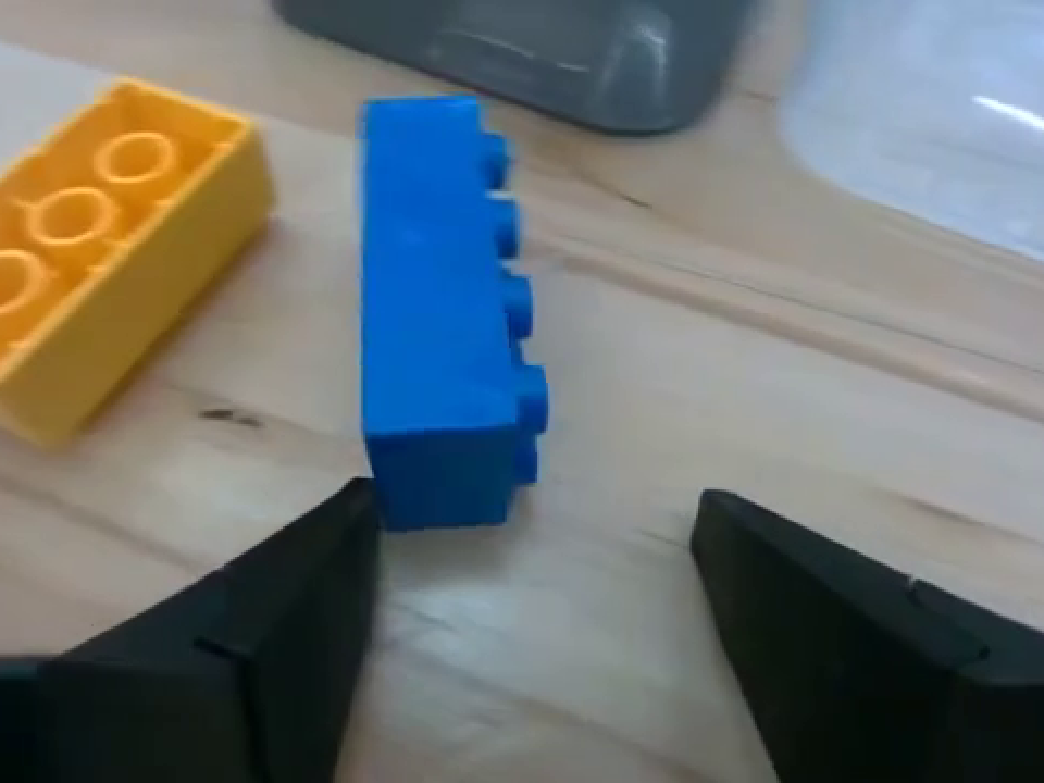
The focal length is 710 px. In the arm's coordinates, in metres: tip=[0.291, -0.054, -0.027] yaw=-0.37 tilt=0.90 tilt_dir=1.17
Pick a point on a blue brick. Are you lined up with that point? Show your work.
Blue brick: at (455, 394)
Spot straight below the gripper: (547, 517)
Offset right in the image ≈ -0.014 m
Offset up in the image ≈ 0.001 m
Image right, in the arm's axes = (cos(yaw), sin(yaw)) = (cos(-0.37), sin(-0.37)) = (0.932, -0.362)
Image up, in the arm's axes = (-sin(yaw), cos(yaw)) = (0.362, 0.932)
Move = offset right * image right + offset up * image up = -0.014 * (0.932, -0.362) + 0.001 * (0.362, 0.932) = (-0.013, 0.006) m
New position = tip + move = (0.291, -0.054) + (-0.013, 0.006) = (0.278, -0.048) m
Length of the move = sqrt((-0.013)^2 + 0.006^2) = 0.014 m
Lined up (within 0.02 m)? 0.014 < 0.02, so yes
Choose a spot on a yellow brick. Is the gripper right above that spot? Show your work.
Yellow brick: at (44, 283)
Spot straight below the gripper: (547, 517)
Offset right in the image ≈ -0.069 m
Offset up in the image ≈ 0.020 m
Image right, in the arm's axes = (cos(yaw), sin(yaw)) = (cos(-0.37), sin(-0.37)) = (0.932, -0.362)
Image up, in the arm's axes = (-sin(yaw), cos(yaw)) = (0.362, 0.932)
Move = offset right * image right + offset up * image up = -0.069 * (0.932, -0.362) + 0.020 * (0.362, 0.932) = (-0.057, 0.044) m
New position = tip + move = (0.291, -0.054) + (-0.057, 0.044) = (0.234, -0.010) m
Length of the move = sqrt((-0.057)^2 + 0.044^2) = 0.072 m
Lined up (within 0.02 m)? 0.072 >= 0.02, so no
